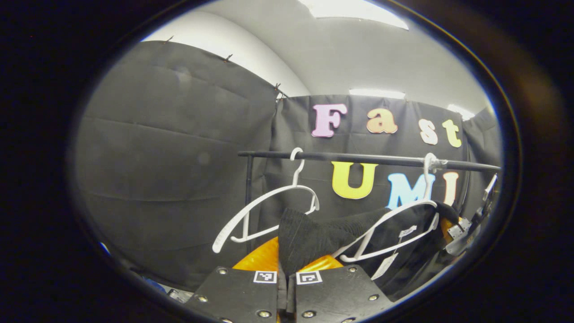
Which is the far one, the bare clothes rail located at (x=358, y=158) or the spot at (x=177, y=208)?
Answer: the spot at (x=177, y=208)
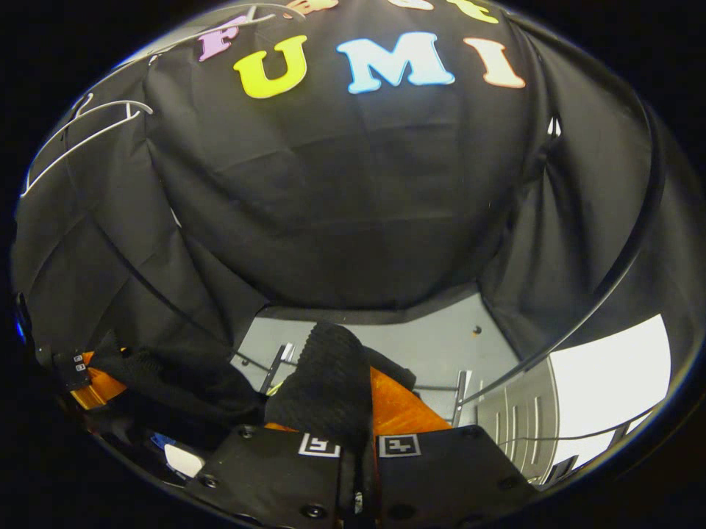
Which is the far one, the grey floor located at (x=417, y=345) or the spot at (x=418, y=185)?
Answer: the grey floor located at (x=417, y=345)
